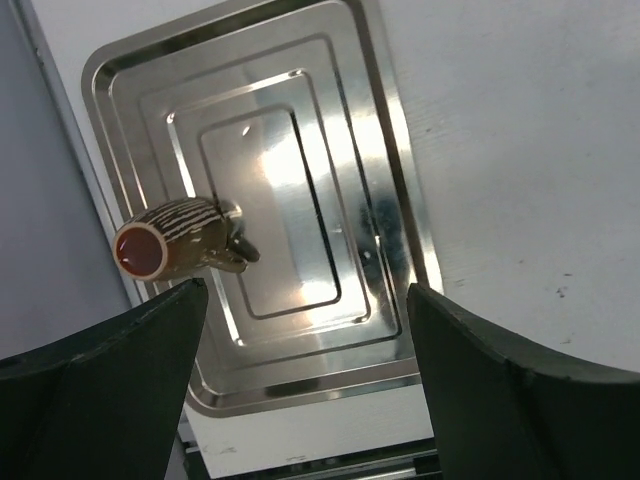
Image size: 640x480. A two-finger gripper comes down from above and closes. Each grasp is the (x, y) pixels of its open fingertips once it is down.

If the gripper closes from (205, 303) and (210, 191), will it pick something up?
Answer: No

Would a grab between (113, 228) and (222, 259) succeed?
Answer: Yes

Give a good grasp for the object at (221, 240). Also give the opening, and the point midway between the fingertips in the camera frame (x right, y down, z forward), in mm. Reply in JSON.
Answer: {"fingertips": [[157, 193], [180, 287]], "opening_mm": 73, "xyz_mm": [-113, -2, 297]}

